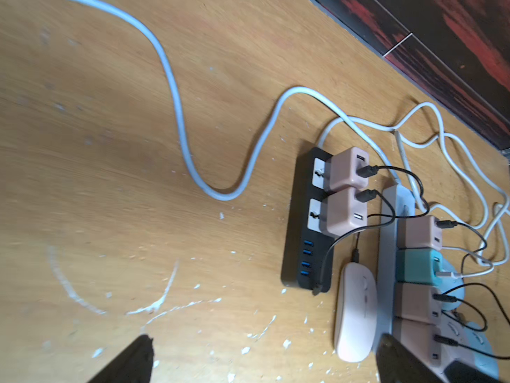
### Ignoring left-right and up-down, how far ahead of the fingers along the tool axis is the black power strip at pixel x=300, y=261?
roughly 142 millimeters

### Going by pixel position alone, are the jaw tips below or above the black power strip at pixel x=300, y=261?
below

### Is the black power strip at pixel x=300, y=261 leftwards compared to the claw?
no

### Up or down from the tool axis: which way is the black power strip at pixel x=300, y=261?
down

